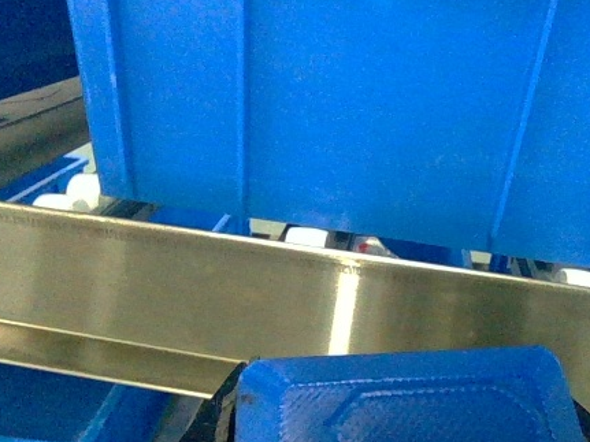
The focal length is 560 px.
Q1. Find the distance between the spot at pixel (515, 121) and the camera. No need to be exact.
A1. 27cm

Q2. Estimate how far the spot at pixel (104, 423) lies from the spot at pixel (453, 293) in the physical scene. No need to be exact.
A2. 58cm

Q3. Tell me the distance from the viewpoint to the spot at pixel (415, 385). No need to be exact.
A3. 7cm

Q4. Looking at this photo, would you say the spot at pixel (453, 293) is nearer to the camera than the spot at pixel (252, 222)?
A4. yes

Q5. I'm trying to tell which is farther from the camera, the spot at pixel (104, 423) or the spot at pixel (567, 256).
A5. the spot at pixel (104, 423)

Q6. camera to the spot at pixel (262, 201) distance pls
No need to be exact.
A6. 30cm

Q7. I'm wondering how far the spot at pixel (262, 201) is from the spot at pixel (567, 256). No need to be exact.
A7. 17cm

